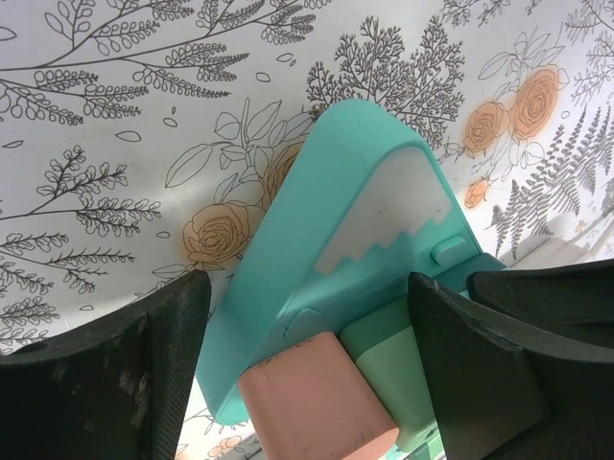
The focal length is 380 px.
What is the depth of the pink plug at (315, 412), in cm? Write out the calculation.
Real span ≈ 3.9 cm
Edge pixels: (260, 439), (369, 386)
Span in the image = √((369 − 260)² + (439 − 386)²) = 121 px
Depth = focal length × real span ÷ span in the image = 380 × 3.9 ÷ 121 = 12.2 cm
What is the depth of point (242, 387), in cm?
13.0
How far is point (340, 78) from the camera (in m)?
0.142
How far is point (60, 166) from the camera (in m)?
0.110
